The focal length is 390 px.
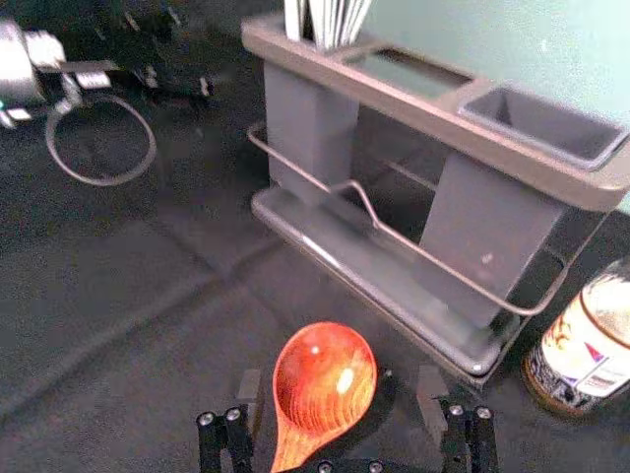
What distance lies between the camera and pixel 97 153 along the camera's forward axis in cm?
42.7

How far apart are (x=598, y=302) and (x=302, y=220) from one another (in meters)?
0.22

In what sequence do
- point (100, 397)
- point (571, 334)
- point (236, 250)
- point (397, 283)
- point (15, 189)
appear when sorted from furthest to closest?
point (15, 189), point (236, 250), point (397, 283), point (100, 397), point (571, 334)

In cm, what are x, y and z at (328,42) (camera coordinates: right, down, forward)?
(0.9, -12.2, 24.2)

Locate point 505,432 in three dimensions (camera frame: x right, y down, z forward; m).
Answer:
(0.116, 0.118, 0.233)

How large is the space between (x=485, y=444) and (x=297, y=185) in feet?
0.75

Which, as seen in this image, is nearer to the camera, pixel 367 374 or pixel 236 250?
pixel 367 374

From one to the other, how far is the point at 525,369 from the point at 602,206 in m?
0.14

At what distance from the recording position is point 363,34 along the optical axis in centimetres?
25.7

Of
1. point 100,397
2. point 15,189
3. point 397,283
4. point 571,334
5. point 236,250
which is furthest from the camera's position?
point 15,189

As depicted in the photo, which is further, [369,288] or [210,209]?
[210,209]

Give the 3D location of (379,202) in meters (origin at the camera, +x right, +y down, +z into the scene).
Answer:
(0.066, -0.035, 0.393)

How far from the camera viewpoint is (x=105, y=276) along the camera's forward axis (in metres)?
0.32

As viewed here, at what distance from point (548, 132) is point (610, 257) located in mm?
220

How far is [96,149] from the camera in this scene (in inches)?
16.98

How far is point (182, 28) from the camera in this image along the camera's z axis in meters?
0.38

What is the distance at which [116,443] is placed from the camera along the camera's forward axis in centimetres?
22.8

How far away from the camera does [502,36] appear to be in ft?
2.17

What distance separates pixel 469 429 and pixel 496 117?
6.26 inches

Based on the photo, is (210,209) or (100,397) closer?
(100,397)

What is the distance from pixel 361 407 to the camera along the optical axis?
0.22m

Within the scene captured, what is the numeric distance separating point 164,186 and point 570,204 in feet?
1.14

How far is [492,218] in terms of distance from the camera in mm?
194
